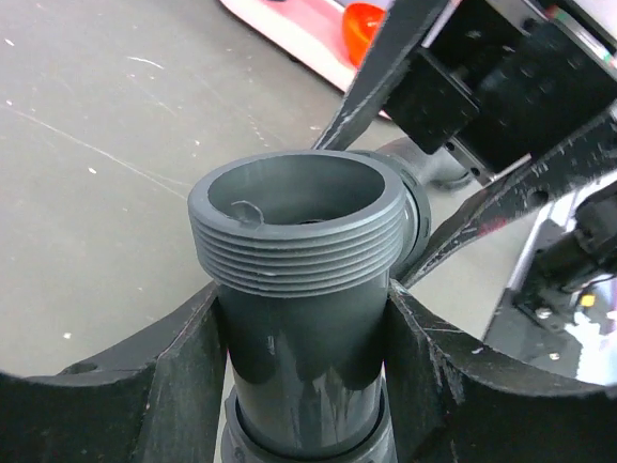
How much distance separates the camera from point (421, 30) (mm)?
I'd say 169 mm.

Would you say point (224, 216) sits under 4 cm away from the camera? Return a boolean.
False

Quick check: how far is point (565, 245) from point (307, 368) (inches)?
About 20.0 in.

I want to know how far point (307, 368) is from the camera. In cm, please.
I'd estimate 11.1 cm.

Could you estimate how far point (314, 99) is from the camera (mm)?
577 mm.

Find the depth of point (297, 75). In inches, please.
It's roughly 23.4 in from the lens.

